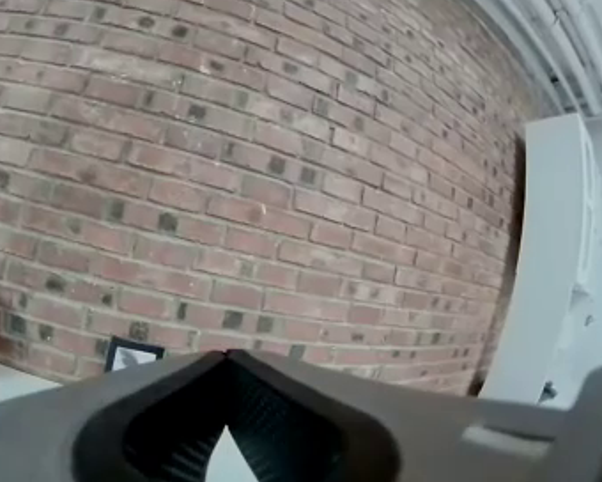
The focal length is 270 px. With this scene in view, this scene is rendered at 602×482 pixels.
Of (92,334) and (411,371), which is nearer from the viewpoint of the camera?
(92,334)

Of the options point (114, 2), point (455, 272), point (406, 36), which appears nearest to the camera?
point (114, 2)

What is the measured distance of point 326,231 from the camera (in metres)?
0.64

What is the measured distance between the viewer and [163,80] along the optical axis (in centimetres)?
43.1

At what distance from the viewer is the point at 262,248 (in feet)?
1.87

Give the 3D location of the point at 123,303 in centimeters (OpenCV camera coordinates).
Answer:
(-34.2, 13.3, 44.1)

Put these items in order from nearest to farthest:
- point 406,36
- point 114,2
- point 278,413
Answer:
1. point 278,413
2. point 114,2
3. point 406,36

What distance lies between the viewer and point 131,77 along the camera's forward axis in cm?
39.9

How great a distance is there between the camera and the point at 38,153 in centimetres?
32.9

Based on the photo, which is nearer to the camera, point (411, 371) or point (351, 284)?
point (351, 284)

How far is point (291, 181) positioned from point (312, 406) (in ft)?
1.79

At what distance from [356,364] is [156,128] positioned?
773 millimetres

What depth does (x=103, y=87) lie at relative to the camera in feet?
1.23

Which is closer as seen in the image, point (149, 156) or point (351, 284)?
point (149, 156)

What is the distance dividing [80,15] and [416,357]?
4.312ft

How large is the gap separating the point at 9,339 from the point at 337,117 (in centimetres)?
90.7

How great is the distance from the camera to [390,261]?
74.8cm

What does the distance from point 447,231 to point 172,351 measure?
0.86 m

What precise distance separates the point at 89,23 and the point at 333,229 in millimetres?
728

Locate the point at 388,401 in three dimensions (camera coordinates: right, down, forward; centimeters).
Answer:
(2.7, 4.6, 7.4)

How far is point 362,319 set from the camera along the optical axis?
72.3 cm

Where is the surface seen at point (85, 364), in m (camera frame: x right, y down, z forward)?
(-0.426, 0.273, 0.411)

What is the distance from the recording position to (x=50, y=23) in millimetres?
289
